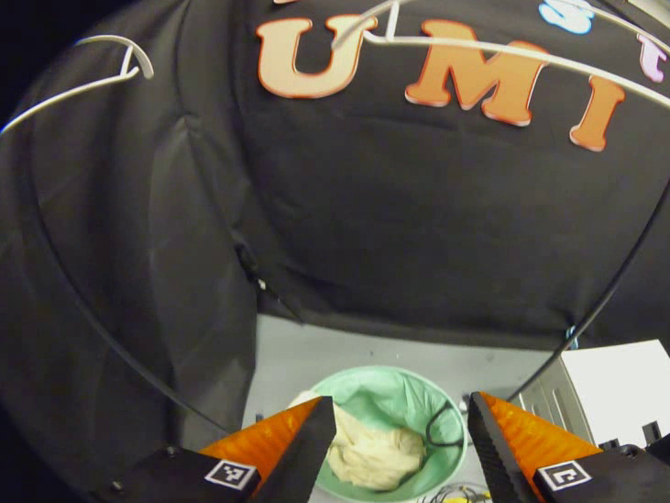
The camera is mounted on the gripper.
Query: Depth reading at pixel (446,82) in mm?
Result: 581
Query: Distance of the cream garment at (372,454) from the lens in mm?
Result: 694
Query: Given pixel (393,296) and the white cabinet at (614,385), return the one farther from the camera.
Result: pixel (393,296)
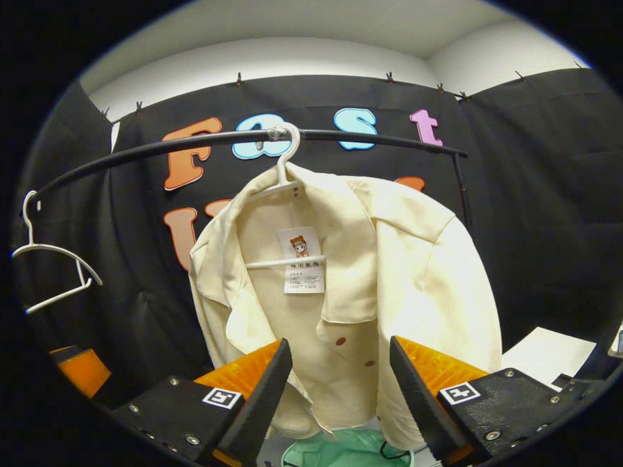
Query: Depth reading at pixel (189,376) in mm?
Result: 706
Query: Distance of the paper tag at (303,260) from the lens in mm?
Result: 277
Query: Given pixel (200,354) and the rail at (182,146), return the one farther from the camera.
Result: pixel (200,354)
